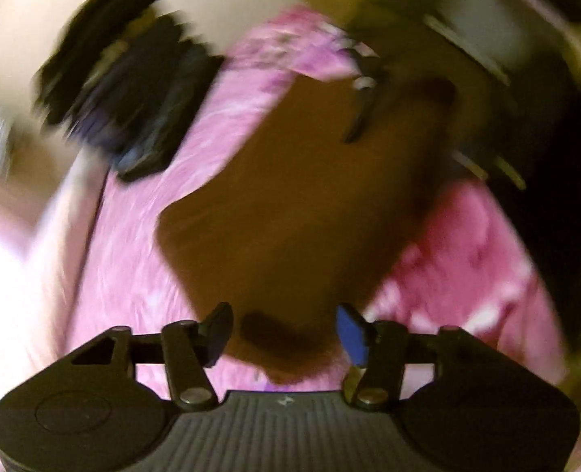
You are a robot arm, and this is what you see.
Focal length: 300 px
Q: What's the range from the camera to the spot at (261,24), in inches? Answer in JSON.
A: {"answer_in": 24.2}
Q: So which is further, the spot at (396,253) or the spot at (502,283)? Answer in JSON.
A: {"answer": "spot at (396,253)"}
Q: Can you see whether the spot at (482,328) or the spot at (134,150) is farther from the camera? Answer in JSON.
A: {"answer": "spot at (134,150)"}
Q: depth of the spot at (379,214)
[inches] Answer in JSON.
A: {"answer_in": 7.0}
Q: What's the depth of the spot at (153,173) in this frame, in inches? Answer in JSON.
A: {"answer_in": 21.0}
